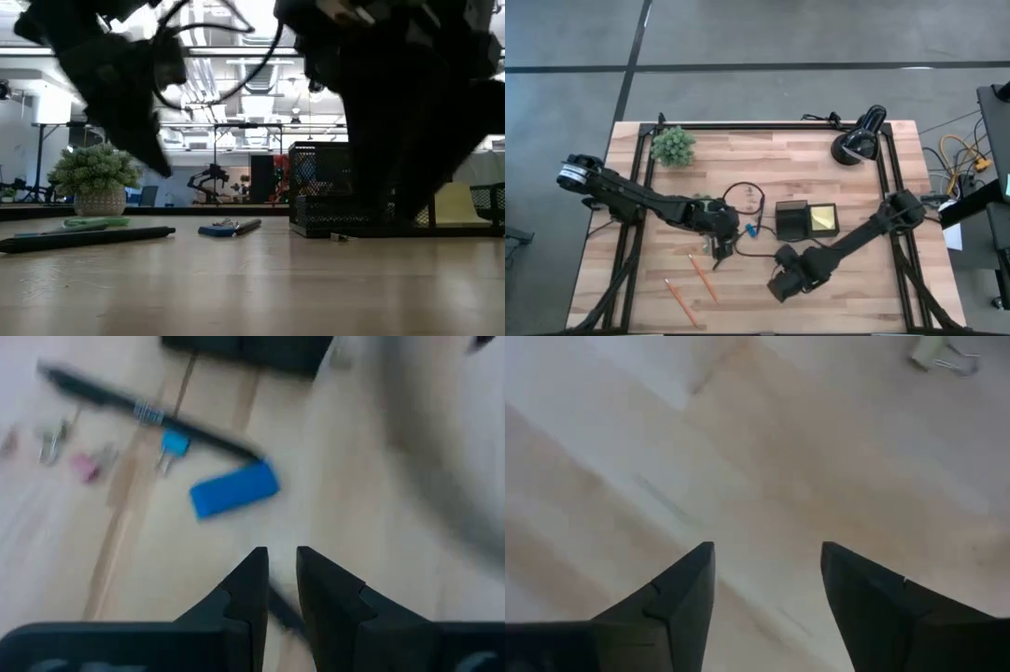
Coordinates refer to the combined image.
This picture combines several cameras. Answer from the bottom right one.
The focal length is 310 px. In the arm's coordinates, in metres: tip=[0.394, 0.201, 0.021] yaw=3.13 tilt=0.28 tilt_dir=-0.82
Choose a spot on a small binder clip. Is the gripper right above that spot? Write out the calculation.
Small binder clip: at (929, 349)
Where the gripper would land: (781, 537)
Offset right in the image ~ 0.054 m
Offset up in the image ~ 0.075 m
Image right, in the arm's axes = (cos(yaw), sin(yaw)) = (cos(3.13), sin(3.13)) = (-1.000, 0.012)
Image up, in the arm's axes = (-sin(yaw), cos(yaw)) = (-0.012, -1.000)
Move = offset right * image right + offset up * image up = 0.054 * (-1.000, 0.012) + 0.075 * (-0.012, -1.000) = (-0.055, -0.074) m
Target = tip + move = (0.394, 0.201) + (-0.055, -0.074) = (0.339, 0.127) m
Length of the move = sqrt((-0.055)**2 + (-0.074)**2) = 0.092 m
Lined up (within 0.02 m)? 0.092 >= 0.02, so no
